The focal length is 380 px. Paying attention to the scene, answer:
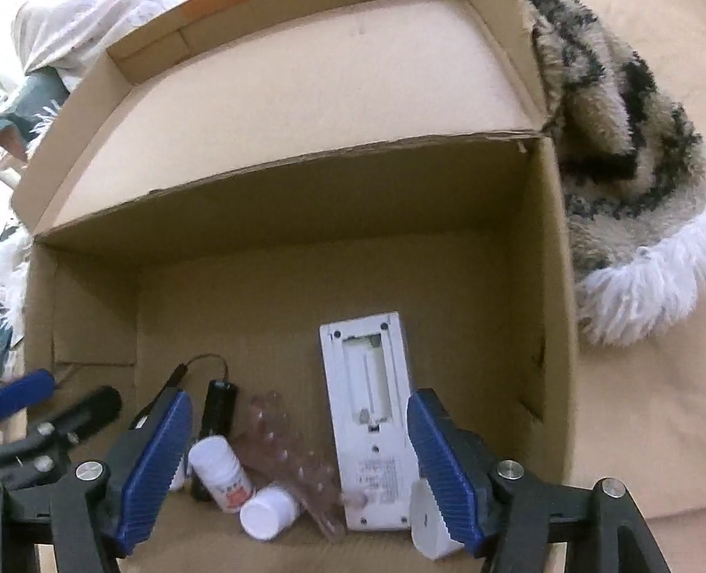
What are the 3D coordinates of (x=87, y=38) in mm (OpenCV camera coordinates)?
(-354, -357, 350)

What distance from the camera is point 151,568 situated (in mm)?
128

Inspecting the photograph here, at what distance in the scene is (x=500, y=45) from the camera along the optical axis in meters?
0.135

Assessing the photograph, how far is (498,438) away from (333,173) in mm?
159

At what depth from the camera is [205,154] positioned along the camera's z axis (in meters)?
0.148

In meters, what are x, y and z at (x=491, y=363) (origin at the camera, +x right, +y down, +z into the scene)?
(0.076, 0.041, 0.196)

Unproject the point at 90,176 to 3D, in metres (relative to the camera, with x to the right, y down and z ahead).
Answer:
(-0.157, -0.070, 0.185)

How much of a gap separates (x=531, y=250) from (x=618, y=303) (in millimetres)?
86

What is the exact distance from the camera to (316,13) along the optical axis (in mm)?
211

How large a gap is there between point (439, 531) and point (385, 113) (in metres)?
0.181

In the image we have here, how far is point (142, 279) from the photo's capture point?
271 mm

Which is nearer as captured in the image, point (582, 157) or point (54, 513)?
point (54, 513)

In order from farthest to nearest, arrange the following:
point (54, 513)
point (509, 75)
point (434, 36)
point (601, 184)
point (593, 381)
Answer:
1. point (601, 184)
2. point (593, 381)
3. point (434, 36)
4. point (509, 75)
5. point (54, 513)

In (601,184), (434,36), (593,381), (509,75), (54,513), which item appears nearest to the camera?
(54,513)

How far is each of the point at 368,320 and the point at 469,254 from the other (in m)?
0.068

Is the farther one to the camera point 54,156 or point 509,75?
point 54,156

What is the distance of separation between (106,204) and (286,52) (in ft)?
0.421

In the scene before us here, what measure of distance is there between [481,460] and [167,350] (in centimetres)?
24.4

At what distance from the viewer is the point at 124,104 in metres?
0.241

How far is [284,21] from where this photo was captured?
0.220 m

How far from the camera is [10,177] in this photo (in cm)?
178.0

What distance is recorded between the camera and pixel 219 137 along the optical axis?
0.153m

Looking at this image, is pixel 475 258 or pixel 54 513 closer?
pixel 54 513
